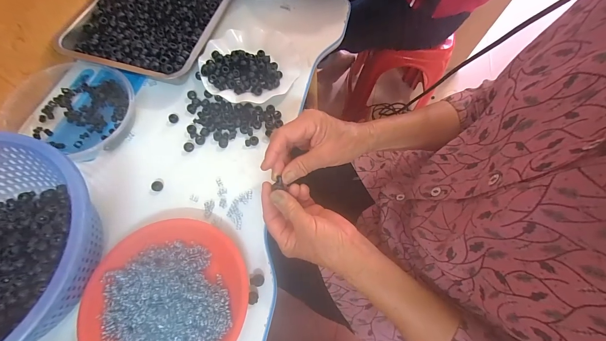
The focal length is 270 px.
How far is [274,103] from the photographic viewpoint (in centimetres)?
48.6

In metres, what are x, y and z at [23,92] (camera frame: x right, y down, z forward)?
(-0.442, -0.124, 0.422)

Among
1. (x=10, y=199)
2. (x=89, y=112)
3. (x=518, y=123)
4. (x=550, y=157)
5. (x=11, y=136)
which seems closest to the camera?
(x=550, y=157)

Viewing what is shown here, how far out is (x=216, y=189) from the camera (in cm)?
41.5

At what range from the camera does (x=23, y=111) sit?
0.43m

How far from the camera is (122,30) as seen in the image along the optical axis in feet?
1.65

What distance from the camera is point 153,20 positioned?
0.53 metres

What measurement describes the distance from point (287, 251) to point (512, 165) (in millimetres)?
245

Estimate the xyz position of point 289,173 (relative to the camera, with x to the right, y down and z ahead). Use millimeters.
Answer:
(-16, 3, 321)

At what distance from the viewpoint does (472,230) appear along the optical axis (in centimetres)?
26.0

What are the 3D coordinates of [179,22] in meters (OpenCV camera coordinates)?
(-0.250, -0.300, 0.540)

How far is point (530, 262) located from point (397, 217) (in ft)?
0.65

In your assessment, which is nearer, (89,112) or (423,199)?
(423,199)

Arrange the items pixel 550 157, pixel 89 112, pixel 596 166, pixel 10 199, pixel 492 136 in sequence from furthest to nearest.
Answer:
pixel 89 112 → pixel 10 199 → pixel 492 136 → pixel 550 157 → pixel 596 166

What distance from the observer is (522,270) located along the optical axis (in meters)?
0.22

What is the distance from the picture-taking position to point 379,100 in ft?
4.48

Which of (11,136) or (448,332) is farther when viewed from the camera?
(11,136)

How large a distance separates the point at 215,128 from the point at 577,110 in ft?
1.44

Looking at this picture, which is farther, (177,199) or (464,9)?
(464,9)

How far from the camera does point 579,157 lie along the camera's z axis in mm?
177

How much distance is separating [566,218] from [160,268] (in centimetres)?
41.1

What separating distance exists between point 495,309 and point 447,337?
76 mm

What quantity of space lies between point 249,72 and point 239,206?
24.8 centimetres
